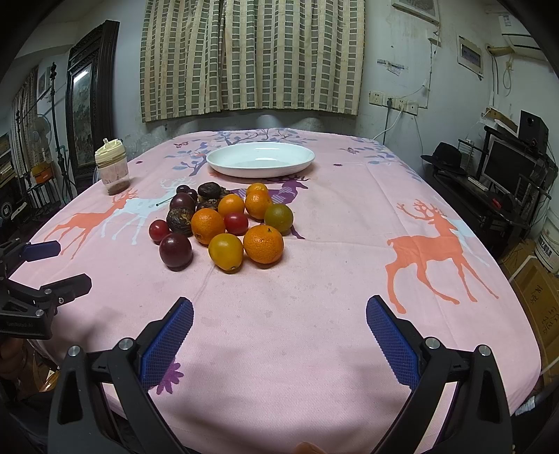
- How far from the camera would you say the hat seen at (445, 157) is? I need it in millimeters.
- 929 millimeters
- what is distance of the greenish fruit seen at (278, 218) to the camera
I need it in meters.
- 0.265 meters
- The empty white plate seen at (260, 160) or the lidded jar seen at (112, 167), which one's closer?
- the lidded jar
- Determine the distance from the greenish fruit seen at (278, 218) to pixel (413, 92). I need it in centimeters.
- 140.4 centimeters
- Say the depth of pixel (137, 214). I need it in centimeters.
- 32.1 centimeters
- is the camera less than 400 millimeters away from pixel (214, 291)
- yes
